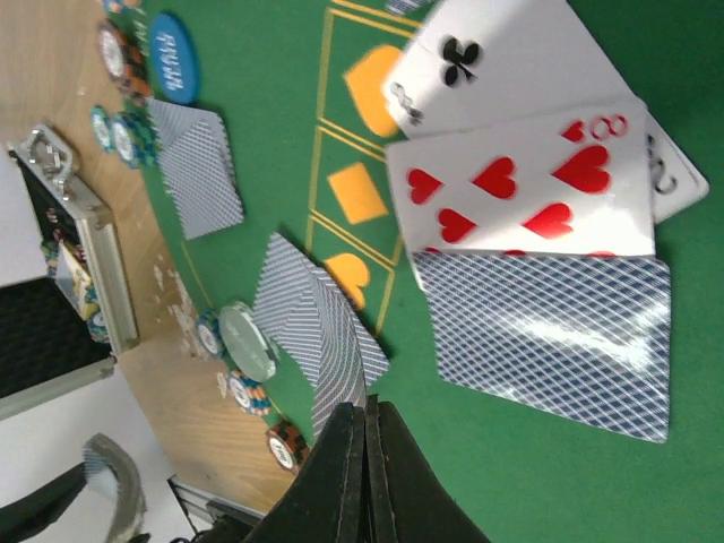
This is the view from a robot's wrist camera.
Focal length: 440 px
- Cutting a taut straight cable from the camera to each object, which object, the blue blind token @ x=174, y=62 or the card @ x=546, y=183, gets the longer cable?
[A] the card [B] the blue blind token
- B
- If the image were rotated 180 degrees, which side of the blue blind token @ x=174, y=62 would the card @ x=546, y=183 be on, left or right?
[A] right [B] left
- B
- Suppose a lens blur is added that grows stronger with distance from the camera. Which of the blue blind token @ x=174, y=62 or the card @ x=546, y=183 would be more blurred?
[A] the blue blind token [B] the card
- A
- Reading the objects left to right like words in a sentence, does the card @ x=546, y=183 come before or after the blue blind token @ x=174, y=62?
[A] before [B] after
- B
